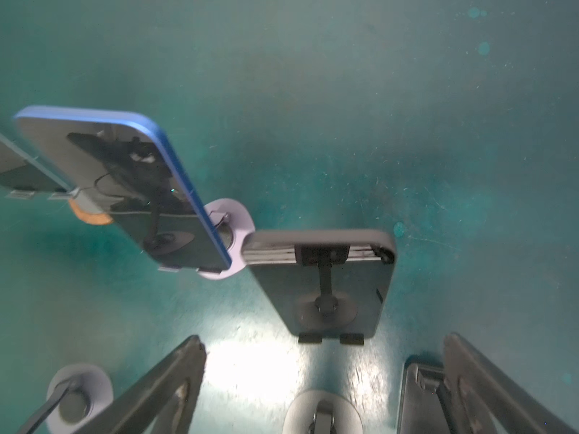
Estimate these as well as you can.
Q: Guess how far pixel [550, 153] is from the lens. Spell it out.
A: Twenty-two centimetres
Q: Let me know the depth of pixel [98, 200]. Spell it out.
A: Eighteen centimetres
Q: How much distance separates the camera from pixel [37, 81]? Spell it out.
A: Thirty-eight centimetres
Q: How far are pixel [550, 153] and pixel [388, 68] from each other? Spell it out.
A: Twenty centimetres
